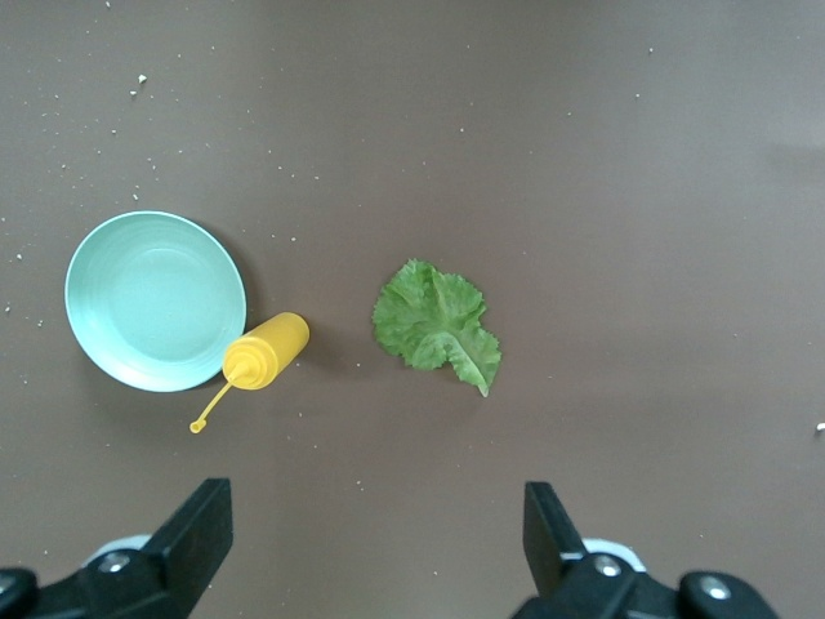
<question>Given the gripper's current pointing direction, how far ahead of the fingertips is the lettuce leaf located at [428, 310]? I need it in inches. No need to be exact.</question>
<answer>15 inches more.</answer>
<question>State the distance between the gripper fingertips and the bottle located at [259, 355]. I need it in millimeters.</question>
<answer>Roughly 282 millimeters.</answer>
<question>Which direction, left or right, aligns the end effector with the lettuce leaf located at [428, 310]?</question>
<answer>Right, judging by the image.</answer>
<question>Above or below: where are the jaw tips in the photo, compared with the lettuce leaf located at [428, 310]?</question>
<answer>The jaw tips appear below the lettuce leaf located at [428, 310] in the photo.</answer>
